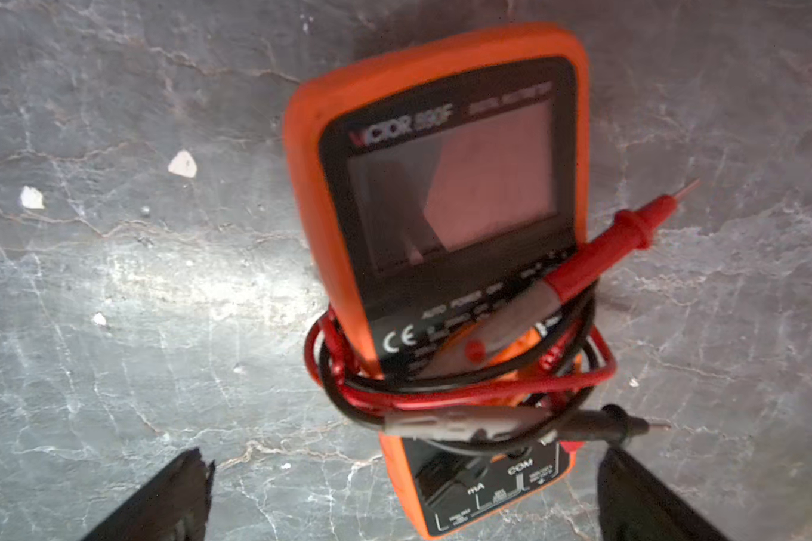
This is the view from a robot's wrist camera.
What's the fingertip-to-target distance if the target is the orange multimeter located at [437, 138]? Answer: Around 7.6 cm.
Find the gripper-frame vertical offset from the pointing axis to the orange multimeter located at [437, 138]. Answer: 6.6 cm up.
